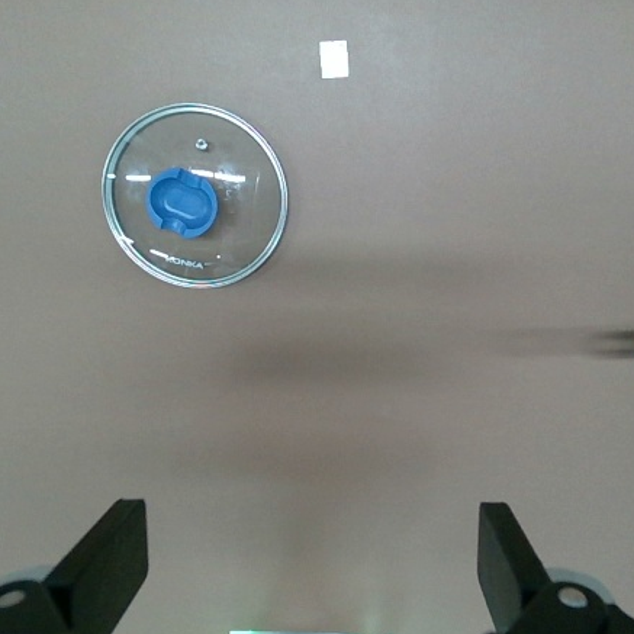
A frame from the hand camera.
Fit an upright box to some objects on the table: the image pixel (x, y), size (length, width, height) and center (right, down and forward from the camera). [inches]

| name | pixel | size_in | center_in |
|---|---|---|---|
| glass pot lid | [193, 195] | [6.6, 6.5, 2.1] | [-4.5, -4.1, 20.0] |

